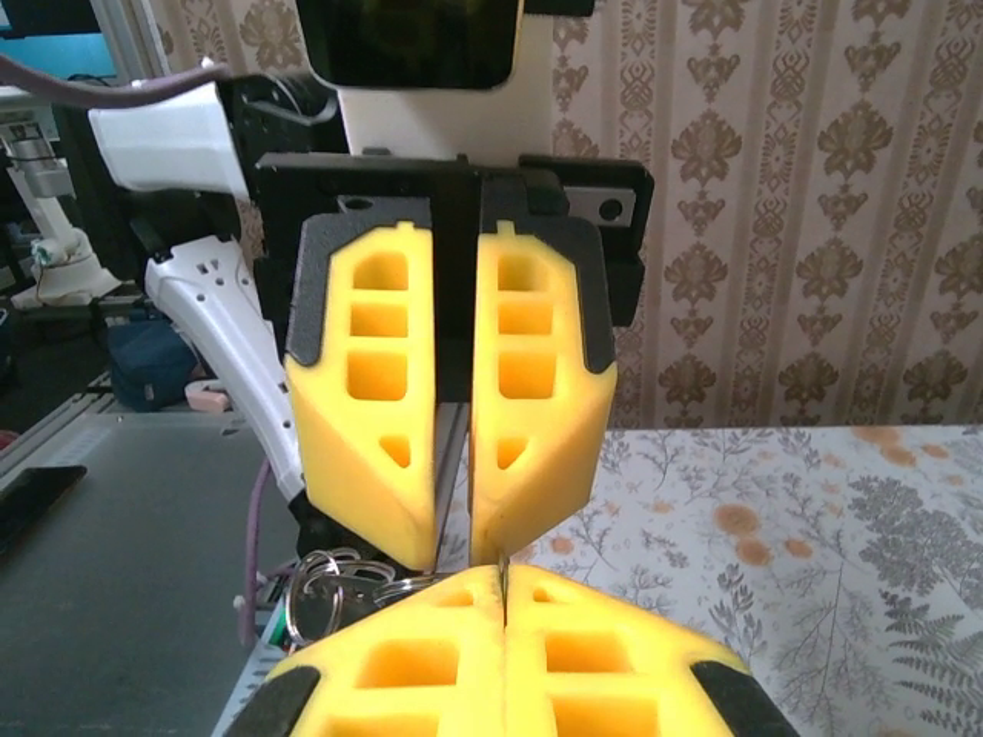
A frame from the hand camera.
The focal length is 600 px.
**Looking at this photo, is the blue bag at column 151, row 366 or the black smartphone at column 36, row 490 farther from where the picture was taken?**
the blue bag

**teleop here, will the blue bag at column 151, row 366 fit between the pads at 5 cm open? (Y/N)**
N

